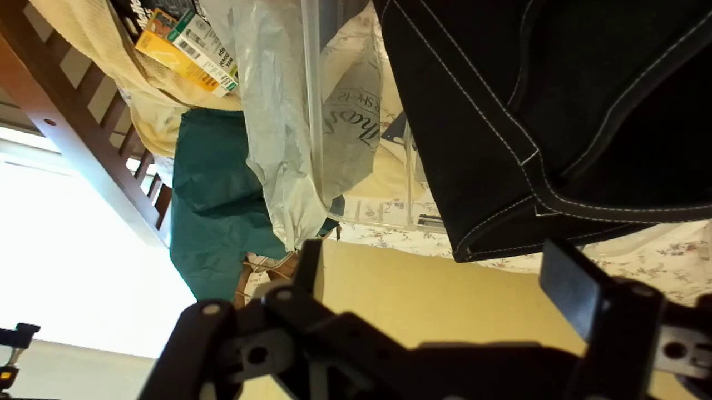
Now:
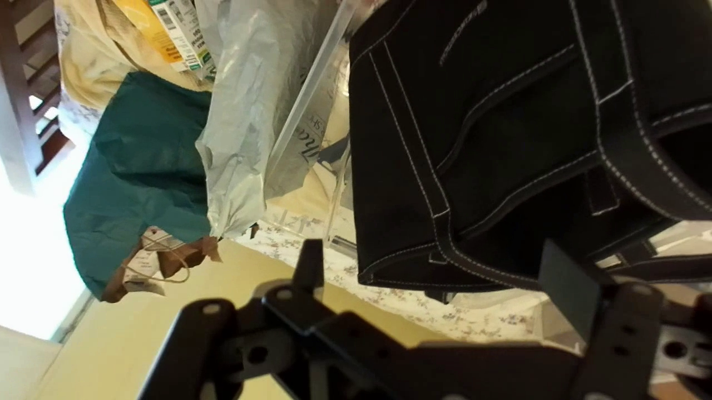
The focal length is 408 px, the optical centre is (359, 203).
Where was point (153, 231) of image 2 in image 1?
[253, 254]
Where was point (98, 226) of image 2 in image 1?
[203, 263]
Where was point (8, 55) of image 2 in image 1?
[91, 134]
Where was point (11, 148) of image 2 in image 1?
[127, 211]
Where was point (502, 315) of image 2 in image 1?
[660, 247]
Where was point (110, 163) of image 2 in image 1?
[190, 204]
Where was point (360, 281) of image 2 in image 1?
[457, 259]
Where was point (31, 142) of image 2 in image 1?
[142, 203]
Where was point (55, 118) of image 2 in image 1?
[156, 173]
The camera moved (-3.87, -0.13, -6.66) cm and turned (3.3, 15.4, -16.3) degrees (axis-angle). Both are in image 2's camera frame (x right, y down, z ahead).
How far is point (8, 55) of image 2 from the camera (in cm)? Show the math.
Match in image 1: (91, 134)
Lens distortion: small
With the camera's turn undone = (91, 134) rotated by (-3.3, -15.4, 16.3) degrees = (-59, 37)
Disparity in x = -59 − 8 = -67 px
Pixels from centre = -59 − 359 = -418 px
Depth = (focal length × move right − pixels from centre × move ahead) ÷ disparity = (408 × (-3.87) − (-418) × (-6.66)) ÷ (-67) = (-1578.96 − 2783.88) ÷ (-67) = -4362.84 ÷ (-67) = 65.1 cm
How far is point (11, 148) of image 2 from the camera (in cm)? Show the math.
Match in image 1: (127, 211)
Lens distortion: small
With the camera's turn undone = (127, 211) rotated by (-3.3, -15.4, 16.3) degrees = (-41, 141)
Disparity in x = -41 − 11 = -52 px
Pixels from centre = -41 − 359 = -400 px
Depth = (focal length × move right − pixels from centre × move ahead) ÷ disparity = (408 × (-3.87) − (-400) × (-6.66)) ÷ (-52) = (-1578.96 − 2664) ÷ (-52) = -4242.96 ÷ (-52) = 81.6 cm
